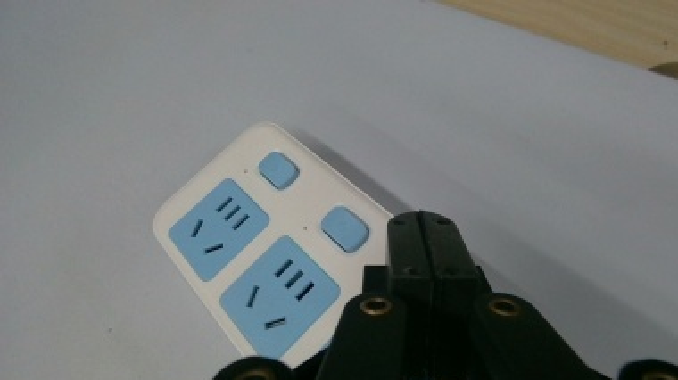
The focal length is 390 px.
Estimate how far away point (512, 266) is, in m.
0.150
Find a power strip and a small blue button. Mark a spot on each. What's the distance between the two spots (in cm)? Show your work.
Power strip: pixel (268, 227), depth ≈ 14.8 cm
Small blue button: pixel (279, 172), depth ≈ 15.8 cm
Offset in the image plane ≈ 2.2 cm
Depth offset = 15.8 − 14.8 = 1.0 cm
Distance = √(offset in the image plane² + depth offset²) = √(2.2² + 1.0²) = 2.4 cm
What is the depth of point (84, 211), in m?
0.218
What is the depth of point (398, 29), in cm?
22.4
